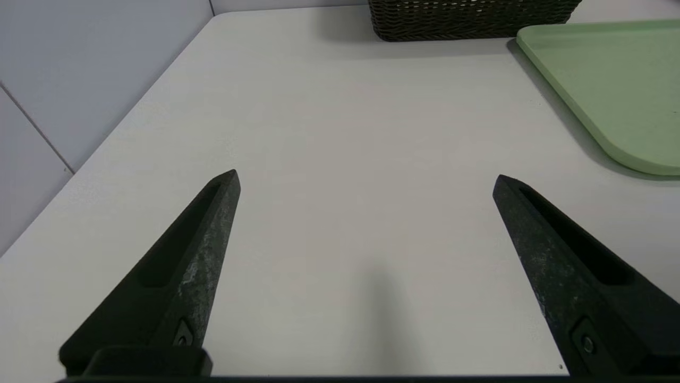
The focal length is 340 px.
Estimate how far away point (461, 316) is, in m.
0.177
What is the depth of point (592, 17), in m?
0.469
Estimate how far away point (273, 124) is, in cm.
31.9
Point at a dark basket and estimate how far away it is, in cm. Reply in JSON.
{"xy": [409, 20], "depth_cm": 41.0}
